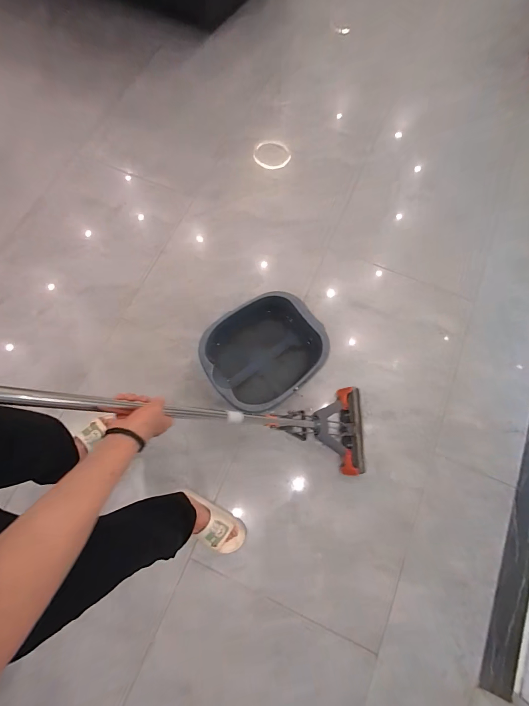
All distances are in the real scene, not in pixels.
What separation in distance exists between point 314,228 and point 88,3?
64.51 inches

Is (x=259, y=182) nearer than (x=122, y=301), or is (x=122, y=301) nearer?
(x=122, y=301)

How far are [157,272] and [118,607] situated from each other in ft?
3.590

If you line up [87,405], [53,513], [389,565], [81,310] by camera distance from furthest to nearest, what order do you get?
[81,310], [389,565], [87,405], [53,513]

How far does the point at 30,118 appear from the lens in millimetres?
1445

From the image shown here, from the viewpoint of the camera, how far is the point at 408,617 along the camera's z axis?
0.893 meters

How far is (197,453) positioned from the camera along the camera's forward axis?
3.319 ft

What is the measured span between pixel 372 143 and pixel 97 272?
1.286 meters

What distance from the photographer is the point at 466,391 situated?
1078mm

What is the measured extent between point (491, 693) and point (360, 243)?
4.766ft

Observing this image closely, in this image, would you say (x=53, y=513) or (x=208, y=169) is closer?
(x=53, y=513)

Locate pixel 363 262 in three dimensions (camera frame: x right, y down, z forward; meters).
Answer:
(0.393, -0.358, 1.233)

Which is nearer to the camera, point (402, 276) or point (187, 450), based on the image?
point (187, 450)

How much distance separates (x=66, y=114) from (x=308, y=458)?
182.9 cm

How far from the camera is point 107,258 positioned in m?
1.247

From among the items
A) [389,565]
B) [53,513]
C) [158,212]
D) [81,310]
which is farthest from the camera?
[158,212]

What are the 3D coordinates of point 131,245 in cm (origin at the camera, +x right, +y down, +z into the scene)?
(-54.4, -43.8, 127.3)

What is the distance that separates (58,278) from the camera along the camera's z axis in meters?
1.188

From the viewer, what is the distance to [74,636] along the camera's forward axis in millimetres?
874

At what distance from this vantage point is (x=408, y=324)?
117.2cm

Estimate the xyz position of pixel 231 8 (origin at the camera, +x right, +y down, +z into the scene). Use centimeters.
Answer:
(-17.8, -183.8, 166.7)

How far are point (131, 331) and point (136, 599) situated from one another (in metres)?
0.821

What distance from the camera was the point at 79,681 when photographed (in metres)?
0.847
